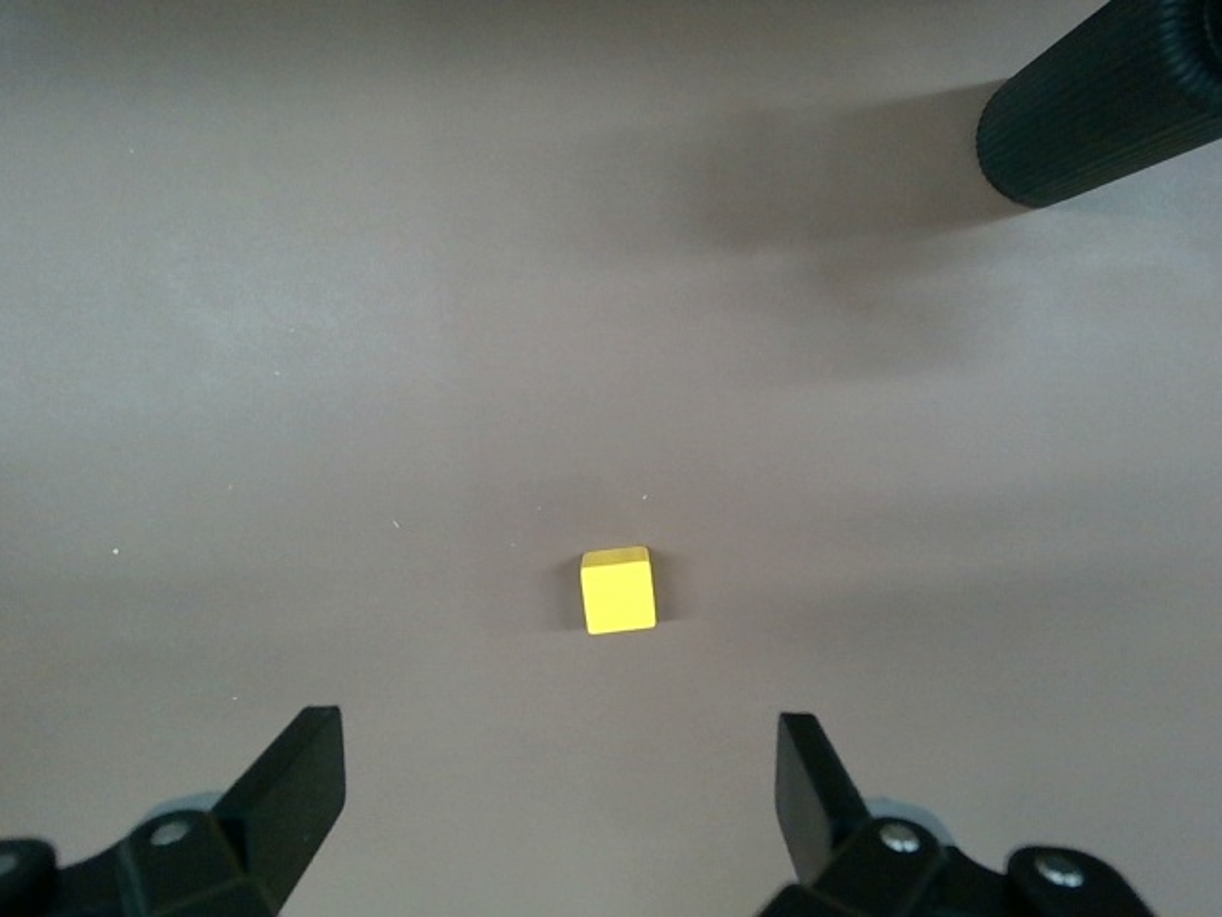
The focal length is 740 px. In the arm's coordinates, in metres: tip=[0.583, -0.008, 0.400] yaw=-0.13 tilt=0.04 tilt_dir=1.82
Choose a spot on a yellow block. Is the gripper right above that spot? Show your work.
Yellow block: pixel (617, 577)
Spot straight below the gripper: (603, 496)
Gap right in the picture ≈ 0.010 m
Gap up in the picture ≈ -0.052 m
Picture right, in the arm's axes = (cos(yaw), sin(yaw)) = (cos(-0.13), sin(-0.13)) = (0.992, -0.130)
Picture up, in the arm's axes = (-sin(yaw), cos(yaw)) = (0.130, 0.992)
Move = gap right × picture right + gap up × picture up = 0.010 × (0.992, -0.130) + (-0.052) × (0.130, 0.992) = (0.003, -0.053) m
Goal = tip + move = (0.583, -0.008) + (0.003, -0.053) = (0.586, -0.061) m
Length of the move = √(0.003² + (-0.053)²) = 0.053 m
Lined up (within 0.02 m)? 0.053 ≥ 0.02, so no
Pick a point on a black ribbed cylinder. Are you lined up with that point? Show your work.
Black ribbed cylinder: pixel (1121, 96)
Spot straight below the gripper: (603, 496)
Gap right in the picture ≈ 0.278 m
Gap up in the picture ≈ 0.229 m
Picture right, in the arm's axes = (cos(yaw), sin(yaw)) = (cos(-0.13), sin(-0.13)) = (0.992, -0.130)
Picture up, in the arm's axes = (-sin(yaw), cos(yaw)) = (0.130, 0.992)
Move = gap right × picture right + gap up × picture up = 0.278 × (0.992, -0.130) + 0.229 × (0.130, 0.992) = (0.306, 0.191) m
Goal = tip + move = (0.583, -0.008) + (0.306, 0.191) = (0.889, 0.183) m
Length of the move = √(0.306² + 0.191²) = 0.361 m
Lined up (within 0.02 m)? 0.361 ≥ 0.02, so no
